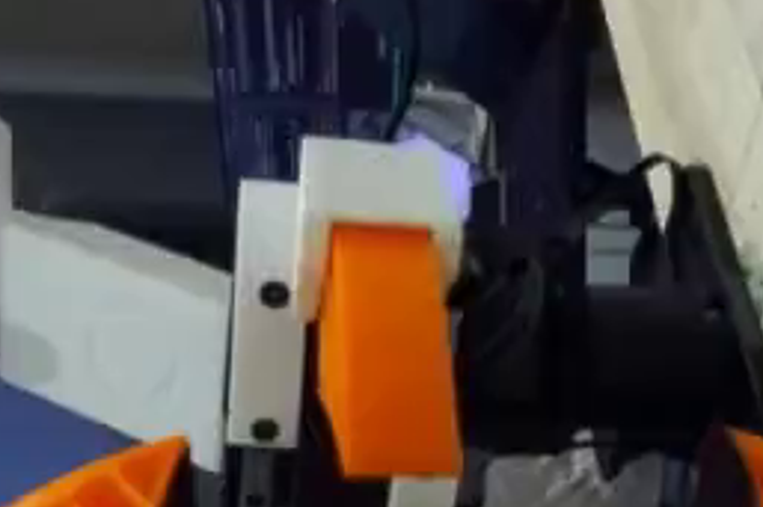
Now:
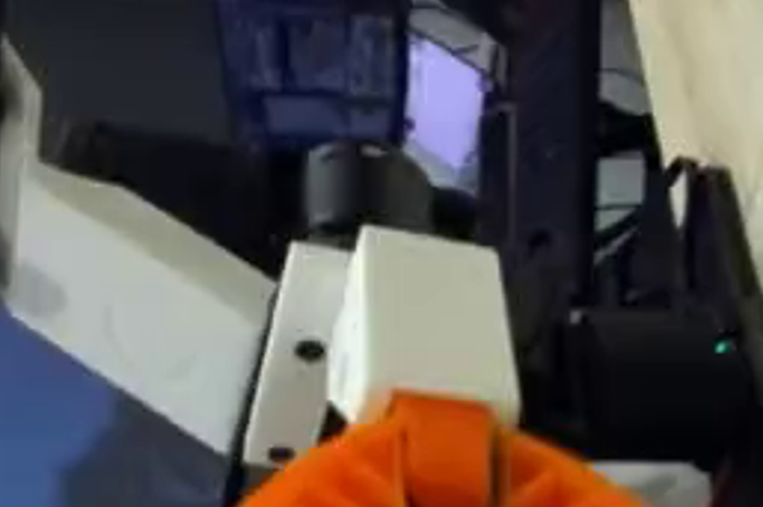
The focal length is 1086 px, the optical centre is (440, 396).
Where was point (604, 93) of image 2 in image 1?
[590, 155]
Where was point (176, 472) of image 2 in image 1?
out of view
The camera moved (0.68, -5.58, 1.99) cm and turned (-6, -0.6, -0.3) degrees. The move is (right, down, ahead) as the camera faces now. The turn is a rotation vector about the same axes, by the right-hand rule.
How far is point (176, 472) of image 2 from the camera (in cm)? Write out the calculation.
Match in image 1: out of view, so can't triangulate
Depth ≈ 203.1 cm
